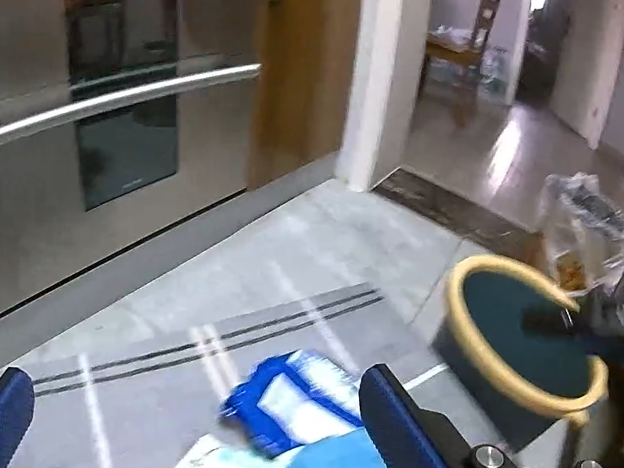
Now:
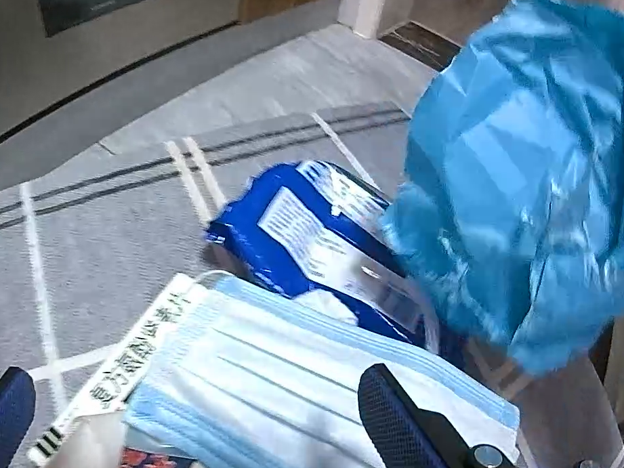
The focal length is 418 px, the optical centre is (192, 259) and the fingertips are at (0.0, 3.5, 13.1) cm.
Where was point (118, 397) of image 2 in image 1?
out of view
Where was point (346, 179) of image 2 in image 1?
[325, 363]
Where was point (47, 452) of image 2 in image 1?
out of view
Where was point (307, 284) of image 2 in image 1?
[290, 443]
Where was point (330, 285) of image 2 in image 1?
[306, 442]
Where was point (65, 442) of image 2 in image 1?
out of view
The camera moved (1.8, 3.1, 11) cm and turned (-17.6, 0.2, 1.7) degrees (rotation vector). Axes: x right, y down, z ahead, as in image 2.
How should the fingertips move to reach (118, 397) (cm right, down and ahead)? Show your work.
Same point in image 1: out of view, so can't triangulate
Depth ≈ 19.1 cm
Right of the camera ≈ -3.6 cm
Down from the camera ≈ 6.7 cm
Offset = (right, down, depth) − fingertips = (-3.6, 6.7, 19.1) − (0.0, 3.5, 13.1) = (-3.6, 3.2, 6.0) cm
Between the fingers? no
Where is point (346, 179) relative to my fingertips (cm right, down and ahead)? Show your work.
Same point in image 1: (325, 363)
Lens distortion: too large to triangulate
Depth ≈ 25.1 cm
Right of the camera ≈ 9.8 cm
Down from the camera ≈ -5.1 cm
Offset = (right, down, depth) − fingertips = (9.8, -5.1, 25.1) − (0.0, 3.5, 13.1) = (9.8, -8.6, 12.0) cm
Between the fingers? no
